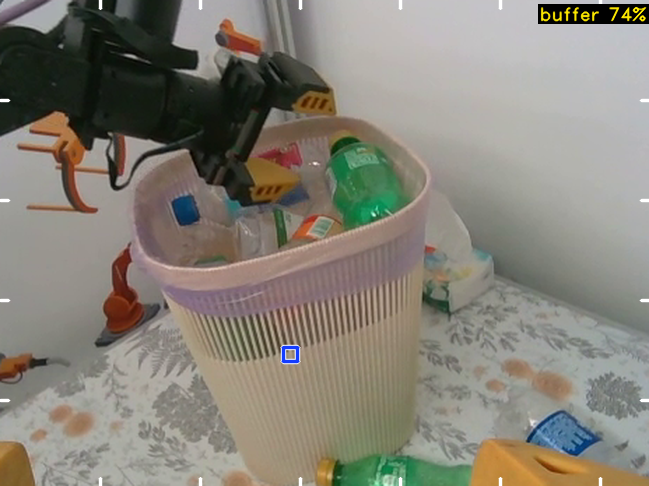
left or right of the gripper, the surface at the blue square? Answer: Right.
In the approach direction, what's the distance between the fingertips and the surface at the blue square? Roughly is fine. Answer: 31 centimetres.
